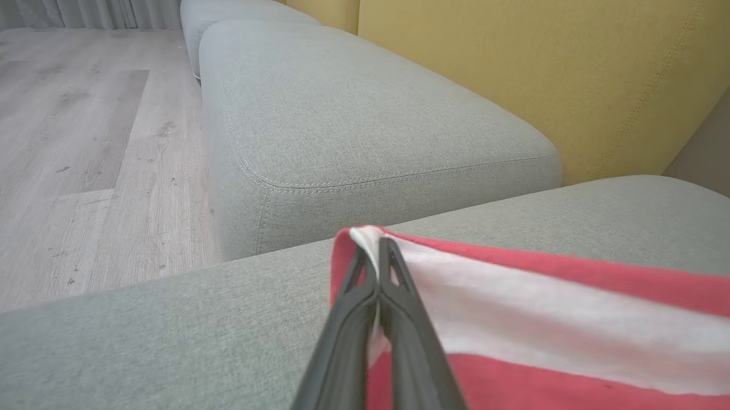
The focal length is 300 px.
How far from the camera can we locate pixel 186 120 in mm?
1218

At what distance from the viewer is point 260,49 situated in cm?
72.2

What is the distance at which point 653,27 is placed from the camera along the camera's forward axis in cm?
42.7

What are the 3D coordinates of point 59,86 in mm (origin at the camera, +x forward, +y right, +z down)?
(1365, -1392, -544)

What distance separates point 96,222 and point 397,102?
2.512ft

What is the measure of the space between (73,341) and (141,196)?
2.704 feet

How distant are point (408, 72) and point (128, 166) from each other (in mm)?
869

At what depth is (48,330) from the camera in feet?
0.478

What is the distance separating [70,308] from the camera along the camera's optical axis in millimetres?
160

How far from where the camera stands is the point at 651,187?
15.23 inches

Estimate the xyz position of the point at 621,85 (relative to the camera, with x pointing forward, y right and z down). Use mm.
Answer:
(474, 425, -199)

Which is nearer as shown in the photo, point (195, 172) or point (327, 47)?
point (327, 47)

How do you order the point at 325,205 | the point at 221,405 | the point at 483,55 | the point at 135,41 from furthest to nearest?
1. the point at 135,41
2. the point at 483,55
3. the point at 325,205
4. the point at 221,405

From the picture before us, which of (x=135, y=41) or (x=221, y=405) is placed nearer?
(x=221, y=405)

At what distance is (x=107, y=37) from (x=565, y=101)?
9.703 feet

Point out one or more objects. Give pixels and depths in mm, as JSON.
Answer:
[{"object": "backrest", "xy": [535, 69], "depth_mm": 598}]

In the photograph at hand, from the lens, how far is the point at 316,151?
1.219ft

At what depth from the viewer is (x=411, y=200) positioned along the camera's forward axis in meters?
0.387
